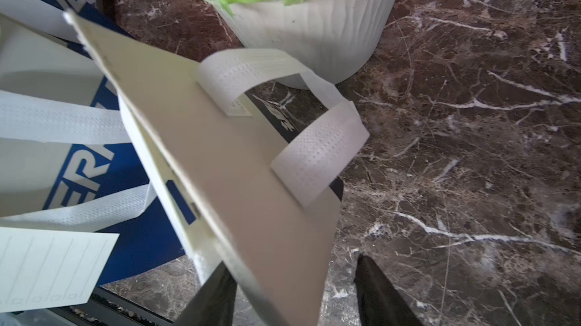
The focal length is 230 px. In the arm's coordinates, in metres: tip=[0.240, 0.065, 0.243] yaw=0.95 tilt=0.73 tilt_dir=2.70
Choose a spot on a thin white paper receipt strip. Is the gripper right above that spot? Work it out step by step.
Thin white paper receipt strip: at (34, 268)
Going straight down, the gripper lands at: (294, 267)
Error right in the picture ≈ -0.195 m
Error up in the picture ≈ -0.019 m
Picture right, in the arm's axes = (cos(yaw), sin(yaw)) = (cos(0.95), sin(0.95)) = (0.582, 0.813)
Picture up, in the arm's axes = (-sin(yaw), cos(yaw)) = (-0.813, 0.582)
Move = error right · picture right + error up · picture up = -0.195 · (0.582, 0.813) + (-0.019) · (-0.813, 0.582) = (-0.098, -0.170) m
Goal = tip + move = (0.240, 0.065) + (-0.098, -0.170) = (0.142, -0.105) m
Length of the move = √((-0.098)² + (-0.170)²) = 0.196 m
Lined up (within 0.02 m)? 0.196 ≥ 0.02, so no
